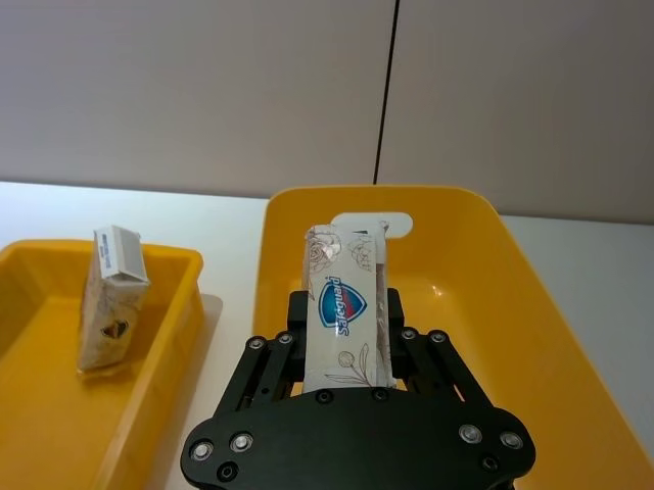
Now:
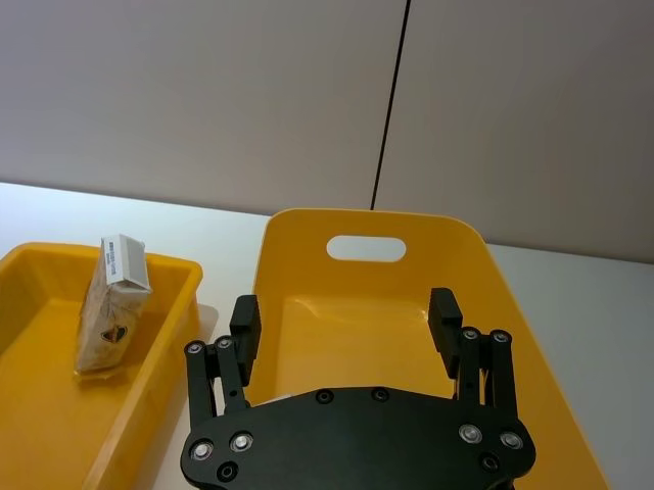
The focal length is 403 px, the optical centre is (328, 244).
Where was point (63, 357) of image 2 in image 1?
[66, 356]
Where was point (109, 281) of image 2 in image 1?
[104, 275]
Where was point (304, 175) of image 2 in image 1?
[302, 153]
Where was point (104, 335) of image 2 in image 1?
[104, 331]
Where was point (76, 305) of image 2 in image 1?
[75, 302]
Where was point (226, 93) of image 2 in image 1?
[215, 71]
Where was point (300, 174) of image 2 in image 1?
[299, 152]
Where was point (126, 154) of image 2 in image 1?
[116, 143]
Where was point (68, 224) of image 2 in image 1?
[63, 219]
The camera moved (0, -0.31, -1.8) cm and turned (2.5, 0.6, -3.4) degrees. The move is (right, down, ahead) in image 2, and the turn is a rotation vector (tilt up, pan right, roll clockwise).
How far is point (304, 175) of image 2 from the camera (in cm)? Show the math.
Match in image 1: (302, 153)
Lens distortion: small
Corrected for the turn = (302, 153) rotated by (-2.5, -0.6, 3.4) degrees = (303, 170)
Shift in y = 170 - 175 = -5 px, too small to triangulate
Estimated depth ≈ 52.0 cm
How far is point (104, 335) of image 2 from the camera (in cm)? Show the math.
Match in image 1: (104, 331)
Lens distortion: small
Corrected for the turn = (104, 331) rotated by (-2.5, -0.6, 3.4) degrees = (91, 336)
Shift in x = 91 - 104 = -13 px
Pixels from centre = 91 - 328 = -237 px
Depth = (focal length * move right - pixels from centre * move ahead) / shift = (403 * 0 - (-237) * (-1.8)) / (-13) = (0 - 426.6) / (-13) = -426.6 / (-13) = 32.8 cm
